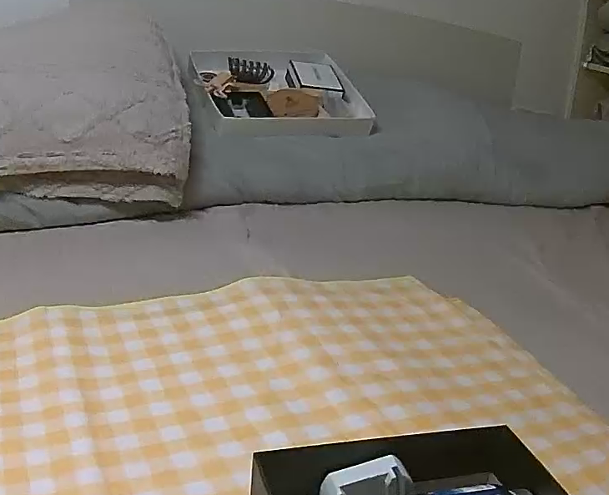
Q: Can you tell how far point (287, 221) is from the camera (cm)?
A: 115.7 centimetres
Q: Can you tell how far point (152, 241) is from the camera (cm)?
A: 100.4 centimetres
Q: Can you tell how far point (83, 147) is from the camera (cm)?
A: 100.2 centimetres
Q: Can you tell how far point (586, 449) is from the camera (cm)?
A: 56.4 centimetres
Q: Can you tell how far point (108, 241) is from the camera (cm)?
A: 99.6 centimetres
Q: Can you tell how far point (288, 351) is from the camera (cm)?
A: 68.7 centimetres
